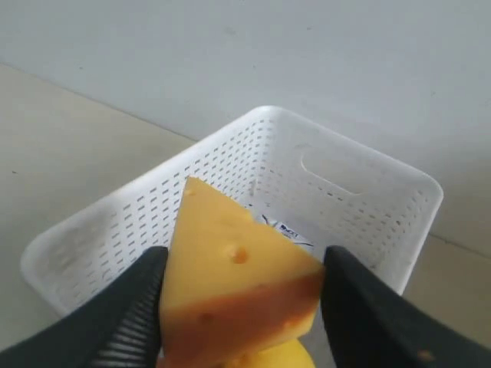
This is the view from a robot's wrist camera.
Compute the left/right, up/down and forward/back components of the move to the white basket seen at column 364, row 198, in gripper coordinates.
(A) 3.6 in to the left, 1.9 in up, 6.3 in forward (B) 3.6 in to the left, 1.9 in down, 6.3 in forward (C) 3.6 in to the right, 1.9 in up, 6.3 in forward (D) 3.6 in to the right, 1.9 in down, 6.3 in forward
(D)
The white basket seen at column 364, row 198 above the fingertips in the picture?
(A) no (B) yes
(B)
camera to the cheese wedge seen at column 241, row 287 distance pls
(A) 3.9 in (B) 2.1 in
(A)
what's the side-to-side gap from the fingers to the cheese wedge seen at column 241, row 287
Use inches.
0.1 in to the left
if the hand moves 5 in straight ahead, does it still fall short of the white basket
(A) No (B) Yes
(B)
